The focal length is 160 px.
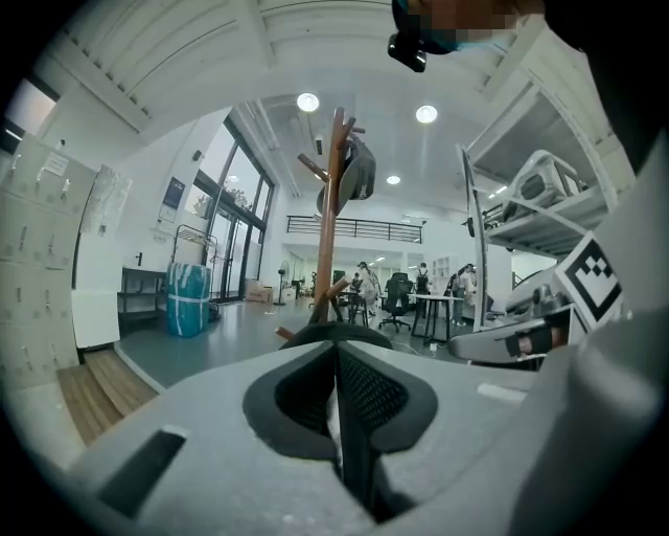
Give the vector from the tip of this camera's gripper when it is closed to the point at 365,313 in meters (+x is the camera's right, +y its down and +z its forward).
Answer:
(0.529, 0.778, 2.506)

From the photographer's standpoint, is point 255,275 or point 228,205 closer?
point 228,205

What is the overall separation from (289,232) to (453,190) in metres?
6.589

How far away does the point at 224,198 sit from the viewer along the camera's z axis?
309.3 cm

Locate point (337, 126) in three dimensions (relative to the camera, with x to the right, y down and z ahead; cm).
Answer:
(0.9, -41.4, 38.2)

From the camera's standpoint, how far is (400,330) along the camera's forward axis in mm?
2723

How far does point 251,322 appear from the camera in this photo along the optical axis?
8.280ft

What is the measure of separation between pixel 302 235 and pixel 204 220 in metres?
3.726

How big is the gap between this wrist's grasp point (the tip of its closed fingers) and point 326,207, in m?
0.305

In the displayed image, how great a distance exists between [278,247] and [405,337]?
4.991m

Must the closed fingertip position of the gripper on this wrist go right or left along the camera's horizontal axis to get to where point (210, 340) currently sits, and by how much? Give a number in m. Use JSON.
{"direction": "left", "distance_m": 1.537}

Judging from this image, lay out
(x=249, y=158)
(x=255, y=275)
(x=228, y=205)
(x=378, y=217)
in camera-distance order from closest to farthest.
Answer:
1. (x=228, y=205)
2. (x=249, y=158)
3. (x=255, y=275)
4. (x=378, y=217)

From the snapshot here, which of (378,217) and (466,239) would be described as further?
(378,217)

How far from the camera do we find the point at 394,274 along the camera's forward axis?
2.913 m

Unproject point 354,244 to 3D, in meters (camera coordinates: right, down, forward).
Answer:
(0.797, -0.788, 5.955)

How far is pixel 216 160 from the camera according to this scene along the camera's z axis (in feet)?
8.587

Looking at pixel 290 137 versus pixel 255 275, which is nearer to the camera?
pixel 290 137

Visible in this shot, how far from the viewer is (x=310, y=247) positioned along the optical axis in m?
6.064

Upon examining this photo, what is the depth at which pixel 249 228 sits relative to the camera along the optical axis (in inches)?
173.65

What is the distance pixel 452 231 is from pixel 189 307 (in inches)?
256.02

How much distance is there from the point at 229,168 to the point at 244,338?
12.582 ft

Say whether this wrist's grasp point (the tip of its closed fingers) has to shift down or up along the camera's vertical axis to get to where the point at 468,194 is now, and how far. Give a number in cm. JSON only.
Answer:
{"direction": "up", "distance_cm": 41.2}

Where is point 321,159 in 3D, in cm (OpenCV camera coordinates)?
(-40.9, -345.0, 461.2)

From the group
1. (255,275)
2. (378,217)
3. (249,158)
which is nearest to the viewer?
(249,158)

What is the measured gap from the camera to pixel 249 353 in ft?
4.989

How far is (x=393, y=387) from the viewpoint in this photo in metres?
0.053

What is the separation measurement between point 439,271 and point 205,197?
6404mm
